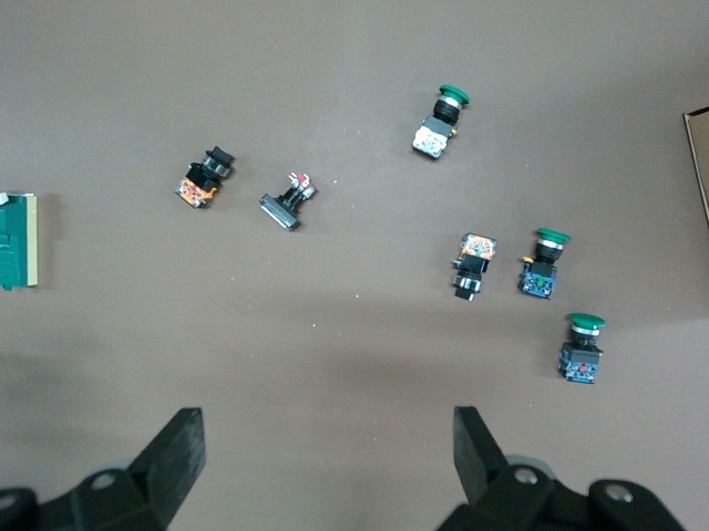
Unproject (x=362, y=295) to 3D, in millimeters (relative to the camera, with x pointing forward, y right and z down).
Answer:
(539, 7, 36)

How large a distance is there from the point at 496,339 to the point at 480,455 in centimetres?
43.6

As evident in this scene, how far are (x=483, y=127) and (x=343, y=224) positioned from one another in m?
0.202

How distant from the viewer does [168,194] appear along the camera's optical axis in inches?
21.63

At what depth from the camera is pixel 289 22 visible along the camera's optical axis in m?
0.514

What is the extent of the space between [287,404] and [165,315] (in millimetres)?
200

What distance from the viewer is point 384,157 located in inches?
20.45

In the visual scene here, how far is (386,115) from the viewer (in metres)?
0.514

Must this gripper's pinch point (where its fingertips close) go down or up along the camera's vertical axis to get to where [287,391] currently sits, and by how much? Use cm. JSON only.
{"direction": "down", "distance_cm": 10.3}

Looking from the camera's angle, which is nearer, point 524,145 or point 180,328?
point 524,145

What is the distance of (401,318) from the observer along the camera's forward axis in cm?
53.7

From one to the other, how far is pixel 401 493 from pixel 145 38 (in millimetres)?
671

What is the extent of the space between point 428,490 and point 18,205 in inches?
25.25

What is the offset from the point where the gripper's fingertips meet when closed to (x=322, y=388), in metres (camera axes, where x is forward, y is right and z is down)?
(0.392, -0.034, 0.098)

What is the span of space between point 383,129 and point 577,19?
251mm

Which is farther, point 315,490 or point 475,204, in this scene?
point 315,490

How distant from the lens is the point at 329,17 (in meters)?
0.509

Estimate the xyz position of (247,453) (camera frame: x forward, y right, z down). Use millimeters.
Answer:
(575, -148, 251)

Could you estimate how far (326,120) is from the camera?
0.522m

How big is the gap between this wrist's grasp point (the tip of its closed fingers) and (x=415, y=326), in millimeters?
382

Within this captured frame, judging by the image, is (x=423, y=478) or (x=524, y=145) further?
(x=423, y=478)

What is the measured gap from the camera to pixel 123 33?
0.535m

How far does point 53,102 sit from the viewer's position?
0.551 meters

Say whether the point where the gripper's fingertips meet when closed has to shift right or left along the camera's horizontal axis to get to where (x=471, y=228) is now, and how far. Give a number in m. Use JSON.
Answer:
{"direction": "right", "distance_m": 0.149}

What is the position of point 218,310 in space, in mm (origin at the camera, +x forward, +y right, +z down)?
(559, -181, 56)
